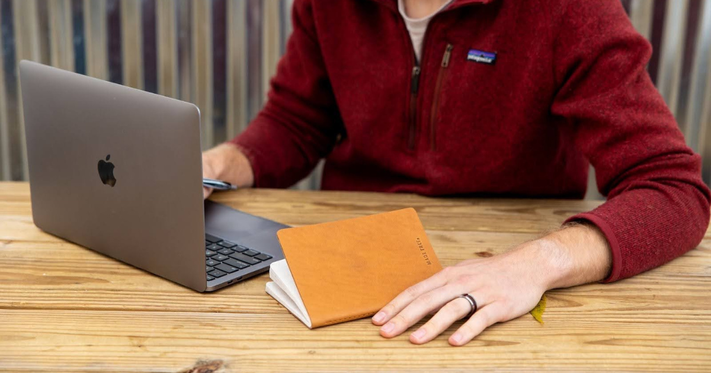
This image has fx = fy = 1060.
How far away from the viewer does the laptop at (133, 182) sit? roughly 109.0 centimetres
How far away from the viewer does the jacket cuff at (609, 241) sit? roughly 114.6 centimetres
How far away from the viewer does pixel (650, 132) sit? roughly 125.2 centimetres
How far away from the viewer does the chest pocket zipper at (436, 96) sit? roughly 145.3 centimetres
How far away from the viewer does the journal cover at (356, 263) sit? roughly 105.7 centimetres
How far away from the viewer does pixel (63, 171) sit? roughly 118.1 centimetres
